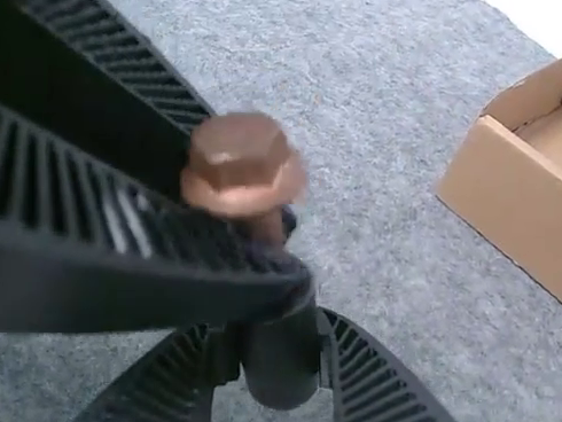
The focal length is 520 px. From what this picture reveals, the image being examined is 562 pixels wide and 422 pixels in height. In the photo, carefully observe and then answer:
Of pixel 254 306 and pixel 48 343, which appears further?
pixel 48 343

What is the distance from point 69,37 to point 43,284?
4.8cm

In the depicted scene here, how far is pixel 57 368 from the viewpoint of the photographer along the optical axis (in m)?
0.230

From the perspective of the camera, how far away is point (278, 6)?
446mm

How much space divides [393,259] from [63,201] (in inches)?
9.53

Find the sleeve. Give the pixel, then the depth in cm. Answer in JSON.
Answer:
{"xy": [278, 375], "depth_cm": 12.1}

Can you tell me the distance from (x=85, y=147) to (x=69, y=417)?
0.160 metres

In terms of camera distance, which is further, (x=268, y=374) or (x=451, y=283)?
(x=451, y=283)

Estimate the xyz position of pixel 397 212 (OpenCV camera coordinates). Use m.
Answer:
(0.073, 0.001, 0.319)

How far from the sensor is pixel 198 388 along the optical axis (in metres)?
0.099

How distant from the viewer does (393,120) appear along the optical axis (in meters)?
0.377

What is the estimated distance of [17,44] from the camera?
90 mm

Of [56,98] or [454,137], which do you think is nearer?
[56,98]

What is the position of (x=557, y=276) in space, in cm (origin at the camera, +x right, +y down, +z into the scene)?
(15.9, 3.8, 28.9)

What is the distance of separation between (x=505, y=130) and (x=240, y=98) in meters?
0.175

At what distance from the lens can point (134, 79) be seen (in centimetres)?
10.0

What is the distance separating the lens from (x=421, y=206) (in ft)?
1.071

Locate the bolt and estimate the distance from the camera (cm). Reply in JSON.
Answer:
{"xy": [244, 169], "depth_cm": 8.4}

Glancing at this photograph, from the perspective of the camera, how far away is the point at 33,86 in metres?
0.094
